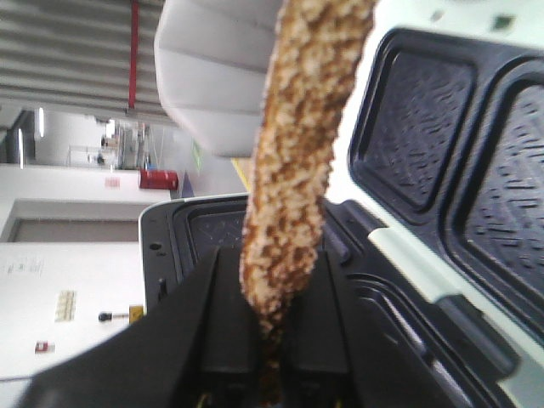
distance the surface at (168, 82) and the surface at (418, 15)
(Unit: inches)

~35.5 inches.

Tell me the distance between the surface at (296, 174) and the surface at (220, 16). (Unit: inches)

~42.4 inches.

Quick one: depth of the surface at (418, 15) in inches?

~12.0 inches.

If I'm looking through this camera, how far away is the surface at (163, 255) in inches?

~11.1 inches.

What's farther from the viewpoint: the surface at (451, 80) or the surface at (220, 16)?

The surface at (220, 16).

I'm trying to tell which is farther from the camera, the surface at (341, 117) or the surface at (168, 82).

The surface at (168, 82).

